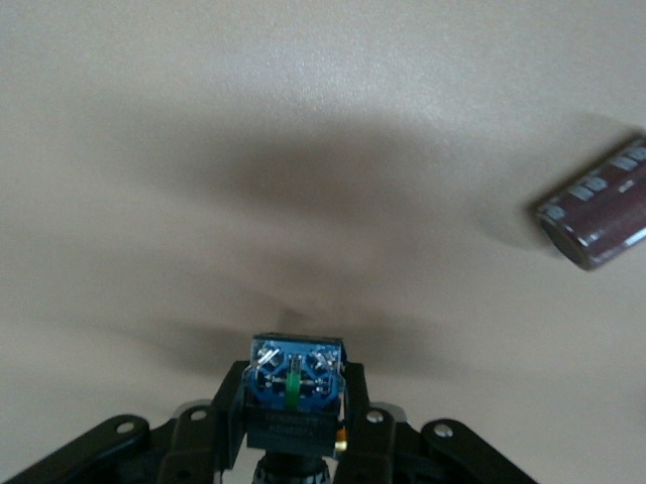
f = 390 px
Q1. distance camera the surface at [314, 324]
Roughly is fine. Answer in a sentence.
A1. From the lens, the surface at [314, 324] is about 0.18 m away.

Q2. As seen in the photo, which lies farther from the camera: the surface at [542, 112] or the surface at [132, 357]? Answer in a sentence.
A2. Comparing the surface at [132, 357] and the surface at [542, 112], the more distant object is the surface at [132, 357].

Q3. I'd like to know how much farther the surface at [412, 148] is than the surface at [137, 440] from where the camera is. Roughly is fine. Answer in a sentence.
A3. Seen from the camera, the surface at [412, 148] lies further off than the surface at [137, 440] by about 0.05 m.

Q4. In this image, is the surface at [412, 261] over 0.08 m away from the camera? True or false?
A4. True

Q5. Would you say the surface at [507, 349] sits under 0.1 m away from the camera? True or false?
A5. False

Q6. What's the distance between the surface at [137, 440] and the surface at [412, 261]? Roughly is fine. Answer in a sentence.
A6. A string stretched from the surface at [137, 440] to the surface at [412, 261] would measure 0.12 m.

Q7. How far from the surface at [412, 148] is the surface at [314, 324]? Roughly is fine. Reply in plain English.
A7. Straight-line distance, the surface at [314, 324] to the surface at [412, 148]: 0.09 m.

